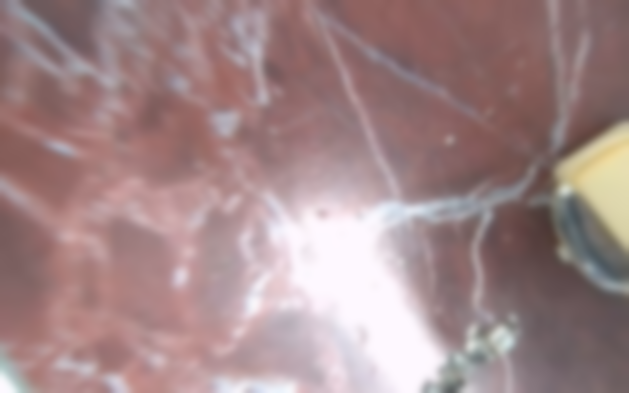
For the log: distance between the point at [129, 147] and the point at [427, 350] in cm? 11 centimetres
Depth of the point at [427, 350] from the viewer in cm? 13 centimetres
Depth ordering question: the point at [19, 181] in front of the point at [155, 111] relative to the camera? no
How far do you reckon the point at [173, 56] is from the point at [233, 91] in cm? 2 centimetres
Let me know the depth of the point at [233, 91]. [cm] 14 centimetres
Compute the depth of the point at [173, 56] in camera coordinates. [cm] 14 centimetres
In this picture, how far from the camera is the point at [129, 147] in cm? 15 centimetres
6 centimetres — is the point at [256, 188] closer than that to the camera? no
